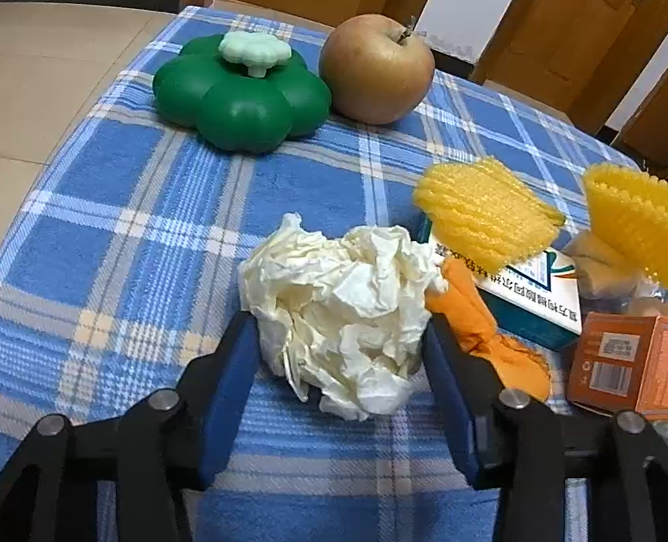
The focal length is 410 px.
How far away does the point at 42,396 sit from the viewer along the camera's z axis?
0.098 metres

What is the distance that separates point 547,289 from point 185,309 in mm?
155

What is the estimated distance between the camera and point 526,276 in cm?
17.2

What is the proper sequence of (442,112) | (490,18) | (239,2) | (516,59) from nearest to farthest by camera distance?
(442,112)
(490,18)
(239,2)
(516,59)

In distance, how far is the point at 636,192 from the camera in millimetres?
144

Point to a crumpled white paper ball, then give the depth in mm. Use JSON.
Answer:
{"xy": [343, 303], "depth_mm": 107}

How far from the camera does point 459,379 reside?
0.088m

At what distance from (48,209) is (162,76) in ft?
0.287

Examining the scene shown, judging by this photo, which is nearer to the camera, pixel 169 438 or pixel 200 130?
pixel 169 438

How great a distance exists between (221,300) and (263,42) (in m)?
0.133

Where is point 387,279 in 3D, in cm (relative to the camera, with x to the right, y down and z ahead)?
(1.4, 0.2, 11.0)

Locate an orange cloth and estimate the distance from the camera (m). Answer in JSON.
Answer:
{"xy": [472, 310], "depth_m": 0.129}

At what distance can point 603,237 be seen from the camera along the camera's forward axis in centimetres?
18.6

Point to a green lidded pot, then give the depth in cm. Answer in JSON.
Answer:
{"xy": [241, 99], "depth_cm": 17.2}

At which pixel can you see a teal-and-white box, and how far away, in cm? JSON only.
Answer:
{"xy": [525, 290], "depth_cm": 16.6}

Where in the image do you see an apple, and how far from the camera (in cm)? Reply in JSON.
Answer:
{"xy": [376, 80], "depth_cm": 19.9}

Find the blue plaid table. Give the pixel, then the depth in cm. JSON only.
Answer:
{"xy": [132, 238], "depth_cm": 14.2}

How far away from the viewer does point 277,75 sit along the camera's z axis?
0.624 feet

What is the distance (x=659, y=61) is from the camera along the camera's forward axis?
1484 millimetres

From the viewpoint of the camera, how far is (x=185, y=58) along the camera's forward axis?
0.176 metres

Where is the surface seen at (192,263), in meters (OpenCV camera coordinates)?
(-0.053, -0.002, 0.145)

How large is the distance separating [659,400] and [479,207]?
4.63 inches

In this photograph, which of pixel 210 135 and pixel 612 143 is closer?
pixel 210 135
